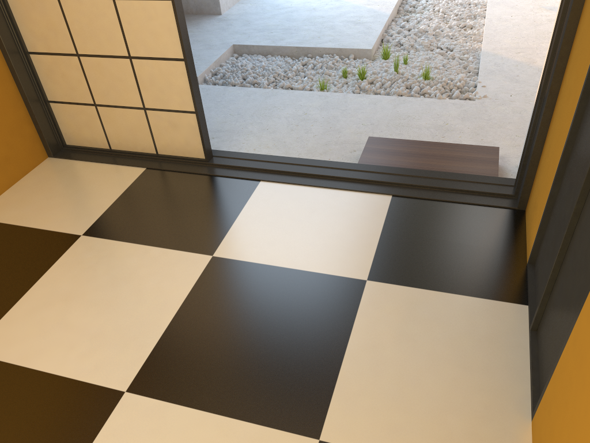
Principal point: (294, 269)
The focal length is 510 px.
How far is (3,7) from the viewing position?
8.03 feet

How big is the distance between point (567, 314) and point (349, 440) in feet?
2.29

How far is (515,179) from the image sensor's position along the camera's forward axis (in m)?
2.41

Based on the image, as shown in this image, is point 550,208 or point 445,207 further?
point 445,207

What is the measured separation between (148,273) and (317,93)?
83.7 inches

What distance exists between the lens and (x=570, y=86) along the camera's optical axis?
1.70 metres

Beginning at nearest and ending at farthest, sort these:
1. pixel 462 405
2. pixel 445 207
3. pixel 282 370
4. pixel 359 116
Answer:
pixel 462 405
pixel 282 370
pixel 445 207
pixel 359 116

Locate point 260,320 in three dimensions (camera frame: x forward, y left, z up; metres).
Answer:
(1.87, 0.13, -0.19)

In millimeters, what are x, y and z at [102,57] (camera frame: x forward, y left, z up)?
(2497, 943, 1041)

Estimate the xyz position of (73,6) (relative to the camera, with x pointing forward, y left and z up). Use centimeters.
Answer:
(236, 103, 122)

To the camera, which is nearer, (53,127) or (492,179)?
(492,179)

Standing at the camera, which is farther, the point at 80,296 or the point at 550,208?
the point at 80,296

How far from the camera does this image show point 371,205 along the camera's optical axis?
2351 mm

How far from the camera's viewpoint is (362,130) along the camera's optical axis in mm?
3166

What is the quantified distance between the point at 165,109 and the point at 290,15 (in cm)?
281

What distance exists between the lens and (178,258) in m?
2.17

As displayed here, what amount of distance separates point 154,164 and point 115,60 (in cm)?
54

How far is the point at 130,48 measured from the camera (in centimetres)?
242

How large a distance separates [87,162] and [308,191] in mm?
1298

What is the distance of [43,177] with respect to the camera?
276cm

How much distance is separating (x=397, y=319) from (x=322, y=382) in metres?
0.38

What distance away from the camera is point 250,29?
181 inches

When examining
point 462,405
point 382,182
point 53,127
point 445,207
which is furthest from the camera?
point 53,127
